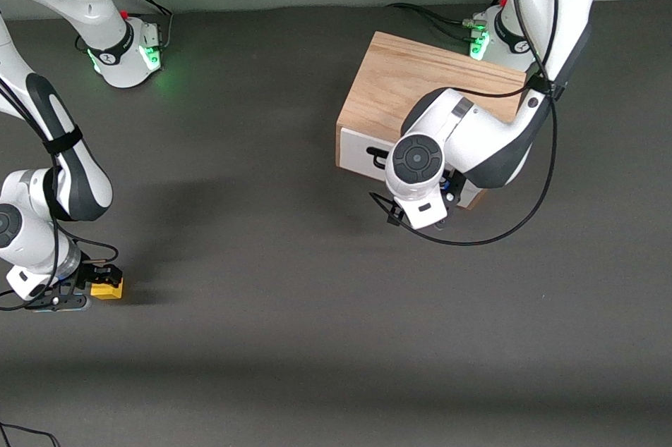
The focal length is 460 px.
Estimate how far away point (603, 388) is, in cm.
95.1
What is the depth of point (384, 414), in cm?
95.5
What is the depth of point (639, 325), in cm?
99.0
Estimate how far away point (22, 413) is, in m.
0.983
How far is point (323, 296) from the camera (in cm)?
104.6
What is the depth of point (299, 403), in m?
0.972
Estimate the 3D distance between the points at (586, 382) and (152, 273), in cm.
97.2
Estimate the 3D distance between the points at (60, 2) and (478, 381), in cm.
121.2
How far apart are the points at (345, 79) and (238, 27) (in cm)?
35.3
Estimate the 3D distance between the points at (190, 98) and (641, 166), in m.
1.154
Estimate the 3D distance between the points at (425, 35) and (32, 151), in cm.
111.0
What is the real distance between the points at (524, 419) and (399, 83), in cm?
74.2
